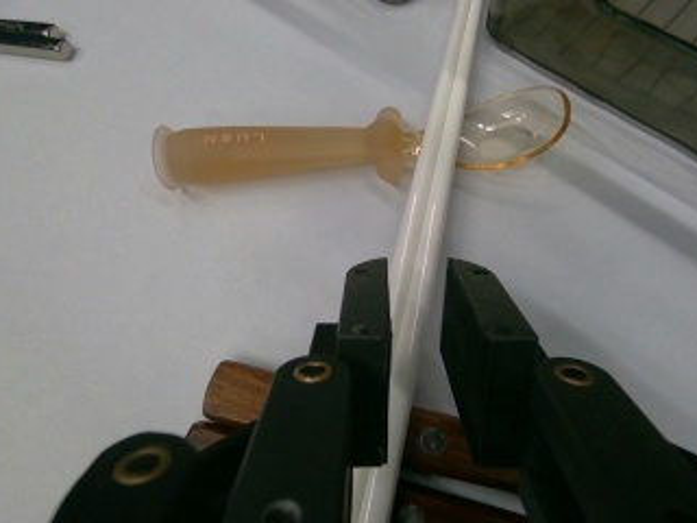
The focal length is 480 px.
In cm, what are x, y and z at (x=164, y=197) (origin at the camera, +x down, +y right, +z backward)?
(-2.2, -6.3, -16.5)

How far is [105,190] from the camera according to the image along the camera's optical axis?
17.1 cm

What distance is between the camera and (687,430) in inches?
4.39

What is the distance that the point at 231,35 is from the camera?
0.190 m

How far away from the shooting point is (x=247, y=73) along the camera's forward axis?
18.1 centimetres

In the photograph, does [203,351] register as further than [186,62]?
No

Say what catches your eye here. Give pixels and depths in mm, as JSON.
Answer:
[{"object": "white chopsticks", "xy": [430, 208], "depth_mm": 137}, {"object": "amber spoon", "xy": [343, 144], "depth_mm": 150}]

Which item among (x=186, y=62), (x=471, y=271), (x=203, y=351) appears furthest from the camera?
(x=186, y=62)

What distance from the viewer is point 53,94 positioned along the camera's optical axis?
7.64 inches

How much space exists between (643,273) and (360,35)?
5.06 inches

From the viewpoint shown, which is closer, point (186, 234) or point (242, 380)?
point (242, 380)

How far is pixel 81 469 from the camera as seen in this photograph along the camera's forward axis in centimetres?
13.4

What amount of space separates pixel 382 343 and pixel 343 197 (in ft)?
0.290

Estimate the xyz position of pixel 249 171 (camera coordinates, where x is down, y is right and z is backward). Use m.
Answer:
(-0.029, -0.032, -0.154)

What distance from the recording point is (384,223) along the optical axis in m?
0.147

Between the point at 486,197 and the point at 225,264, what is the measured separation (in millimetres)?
84

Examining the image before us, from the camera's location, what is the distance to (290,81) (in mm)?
176

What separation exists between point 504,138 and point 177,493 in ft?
0.439
